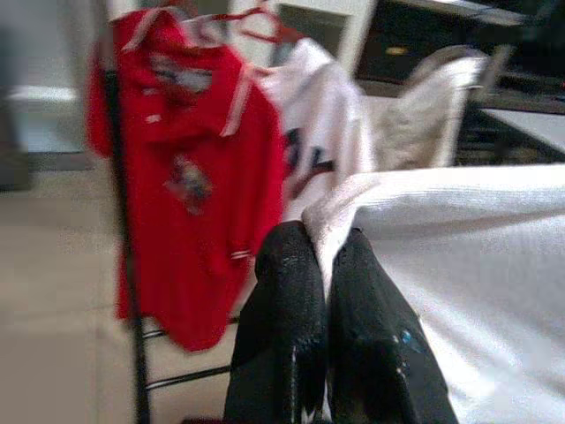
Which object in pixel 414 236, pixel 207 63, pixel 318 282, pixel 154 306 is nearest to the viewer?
pixel 318 282

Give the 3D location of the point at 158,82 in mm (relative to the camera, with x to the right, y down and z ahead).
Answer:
(-180, -186, 510)

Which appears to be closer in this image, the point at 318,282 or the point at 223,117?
the point at 318,282

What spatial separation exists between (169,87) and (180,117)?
0.050 metres

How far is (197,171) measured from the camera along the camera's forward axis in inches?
21.61

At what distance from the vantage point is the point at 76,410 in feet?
2.596

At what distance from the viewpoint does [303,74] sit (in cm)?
47.9

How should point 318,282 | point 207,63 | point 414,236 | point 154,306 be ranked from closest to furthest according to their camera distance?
point 318,282
point 414,236
point 207,63
point 154,306

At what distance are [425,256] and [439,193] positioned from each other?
0.088 ft

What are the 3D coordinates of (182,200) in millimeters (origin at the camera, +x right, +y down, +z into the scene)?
(-168, -18, 589)

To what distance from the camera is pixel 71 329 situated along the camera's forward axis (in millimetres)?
901

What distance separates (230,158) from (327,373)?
18.14 inches

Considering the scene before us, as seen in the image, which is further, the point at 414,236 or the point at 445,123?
the point at 445,123

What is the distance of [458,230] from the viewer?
0.320 ft

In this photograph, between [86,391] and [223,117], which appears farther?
[86,391]

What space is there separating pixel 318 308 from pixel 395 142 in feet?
2.130

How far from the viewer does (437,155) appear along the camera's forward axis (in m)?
0.588

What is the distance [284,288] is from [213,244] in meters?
0.535

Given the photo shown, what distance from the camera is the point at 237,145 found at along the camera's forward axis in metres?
0.492

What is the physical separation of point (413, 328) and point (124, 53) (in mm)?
540

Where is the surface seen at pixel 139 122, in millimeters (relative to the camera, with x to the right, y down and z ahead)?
(-215, -133, 528)

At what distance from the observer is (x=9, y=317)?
35.15 inches

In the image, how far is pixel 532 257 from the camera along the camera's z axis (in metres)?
0.099
